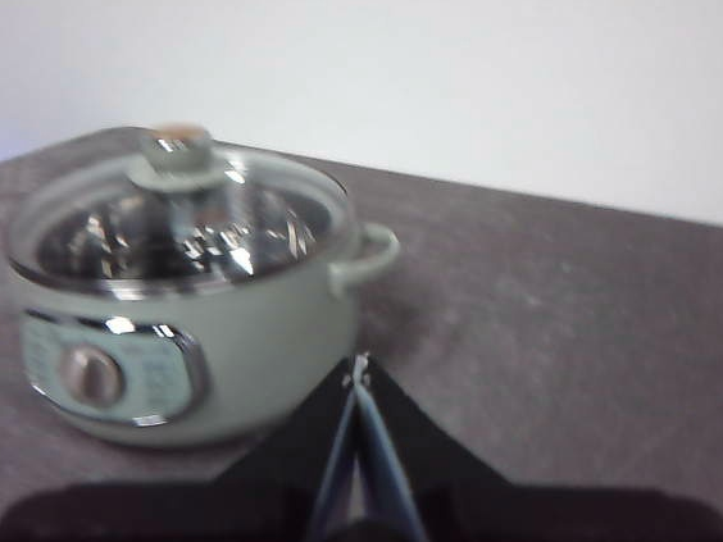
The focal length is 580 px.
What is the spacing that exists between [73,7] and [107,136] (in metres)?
0.220

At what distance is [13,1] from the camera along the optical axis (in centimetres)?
102.4

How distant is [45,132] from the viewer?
1.146 metres

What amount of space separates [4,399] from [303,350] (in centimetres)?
24.5

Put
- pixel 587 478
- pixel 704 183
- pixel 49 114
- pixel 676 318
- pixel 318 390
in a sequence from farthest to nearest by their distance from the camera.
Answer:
pixel 49 114, pixel 704 183, pixel 676 318, pixel 587 478, pixel 318 390

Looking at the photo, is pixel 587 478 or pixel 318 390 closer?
pixel 318 390

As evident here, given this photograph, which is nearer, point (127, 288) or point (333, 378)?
point (333, 378)

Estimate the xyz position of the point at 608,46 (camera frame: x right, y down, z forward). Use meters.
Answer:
(0.295, -0.269, 0.693)

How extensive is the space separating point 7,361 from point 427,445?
50.0 cm

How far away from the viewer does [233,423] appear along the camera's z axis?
37.2 centimetres

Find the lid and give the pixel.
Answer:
(182, 218)

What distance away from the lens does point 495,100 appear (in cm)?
78.3

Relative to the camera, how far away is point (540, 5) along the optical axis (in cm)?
70.4

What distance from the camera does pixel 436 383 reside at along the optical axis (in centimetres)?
46.3

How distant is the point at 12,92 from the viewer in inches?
44.68

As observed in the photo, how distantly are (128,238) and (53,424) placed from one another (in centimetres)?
16.0

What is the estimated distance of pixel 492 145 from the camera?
0.814 meters

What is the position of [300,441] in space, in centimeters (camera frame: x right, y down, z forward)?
(-1.0, 2.7, 9.1)
